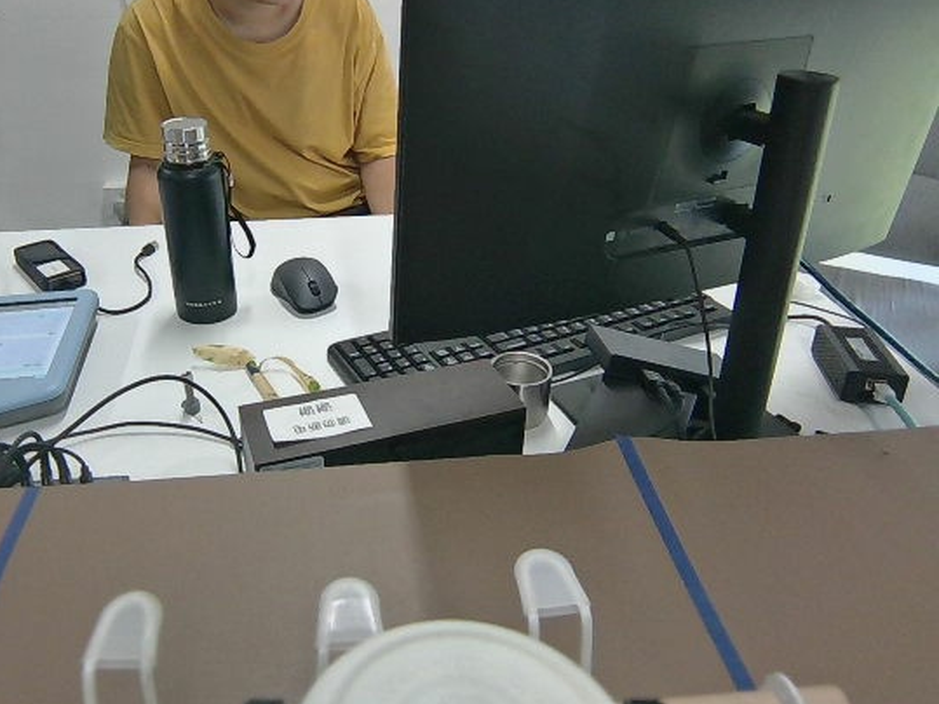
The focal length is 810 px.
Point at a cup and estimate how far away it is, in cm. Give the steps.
Position in the image: (523, 370)
Edges: (514, 352), (546, 412)
Span in pixels = sqrt((546 - 514)^2 + (412 - 352)^2) = 68 px
Actual span ≈ 6.4 cm
Depth = focal length * actual span / span in pixels = 810 * 6.4 / 68 = 76.2 cm
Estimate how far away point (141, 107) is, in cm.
144.6
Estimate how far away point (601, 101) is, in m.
0.569
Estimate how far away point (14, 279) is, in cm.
102.7
